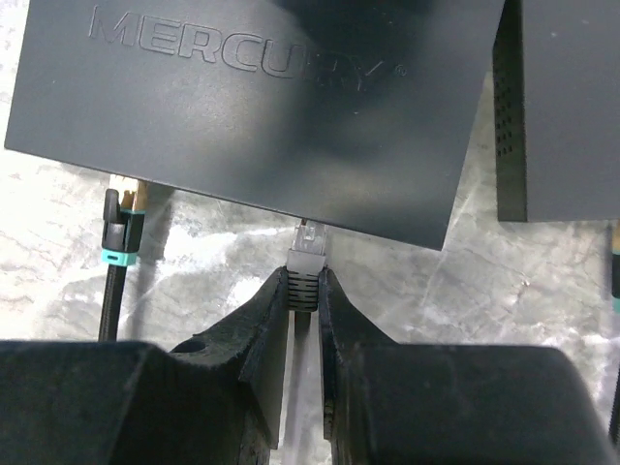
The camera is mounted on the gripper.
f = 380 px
How much distance lies between pixel (60, 62) and pixel (372, 60), point to point? Measure in meters.
Answer:
0.106 m.
Check: pixel (71, 371) nearer than 0.014 m to camera?
Answer:
No.
How far away does pixel (112, 27) sit from the point where this was shot? Measure in meters.
Answer:
0.127 m.
Report the depth value at pixel (372, 60). Measure in meters.
Answer:
0.122 m.
What distance is pixel (29, 71) from the camera at? Measure in meters.
Answer:
0.130 m.
Where along the depth axis is pixel (60, 62), counting from the camera? Measure in meters.
Answer:
0.129 m.
At what distance from the camera does pixel (308, 168) appear? Measure in meters.
Answer:
0.127 m.
